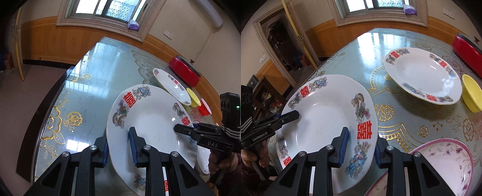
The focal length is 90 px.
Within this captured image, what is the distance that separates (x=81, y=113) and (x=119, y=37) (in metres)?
1.329

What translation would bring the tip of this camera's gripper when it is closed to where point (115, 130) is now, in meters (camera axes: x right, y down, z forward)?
(-0.004, -0.006, -0.027)

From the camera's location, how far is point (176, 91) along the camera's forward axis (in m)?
0.349

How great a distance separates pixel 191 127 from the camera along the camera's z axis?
143 millimetres

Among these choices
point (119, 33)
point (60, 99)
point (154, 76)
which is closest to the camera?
point (60, 99)

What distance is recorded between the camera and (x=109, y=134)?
9.4 centimetres

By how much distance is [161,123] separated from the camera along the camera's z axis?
0.165 metres

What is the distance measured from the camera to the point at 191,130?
0.440 feet

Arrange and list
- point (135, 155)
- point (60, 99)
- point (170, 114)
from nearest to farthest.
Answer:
point (135, 155) < point (60, 99) < point (170, 114)

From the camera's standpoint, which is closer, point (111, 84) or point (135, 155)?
point (135, 155)

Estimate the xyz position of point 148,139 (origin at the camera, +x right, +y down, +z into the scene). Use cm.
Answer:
(4.7, 5.6, 14.0)

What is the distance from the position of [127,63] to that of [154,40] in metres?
1.160

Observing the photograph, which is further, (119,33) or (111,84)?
(119,33)

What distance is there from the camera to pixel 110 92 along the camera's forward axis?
213mm

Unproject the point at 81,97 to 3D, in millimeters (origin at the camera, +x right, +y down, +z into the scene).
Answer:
(-76, -15, 175)

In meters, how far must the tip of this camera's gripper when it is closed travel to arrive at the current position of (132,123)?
0.020

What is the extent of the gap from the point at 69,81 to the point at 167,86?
35.6 cm

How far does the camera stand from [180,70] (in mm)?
562

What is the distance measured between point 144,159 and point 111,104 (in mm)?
139

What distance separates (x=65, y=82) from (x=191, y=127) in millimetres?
287

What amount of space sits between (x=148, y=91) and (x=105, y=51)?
32.2 centimetres

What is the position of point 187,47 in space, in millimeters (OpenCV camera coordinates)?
(1174, -1011, 1031)

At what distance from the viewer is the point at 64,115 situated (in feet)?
0.452

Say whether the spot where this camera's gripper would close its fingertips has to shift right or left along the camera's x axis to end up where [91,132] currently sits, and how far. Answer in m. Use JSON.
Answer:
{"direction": "left", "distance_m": 0.046}

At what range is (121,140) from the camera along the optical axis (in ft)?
0.336

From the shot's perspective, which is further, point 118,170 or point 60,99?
point 60,99

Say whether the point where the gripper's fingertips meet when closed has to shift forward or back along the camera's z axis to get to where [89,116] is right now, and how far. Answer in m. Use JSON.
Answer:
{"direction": "forward", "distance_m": 0.025}
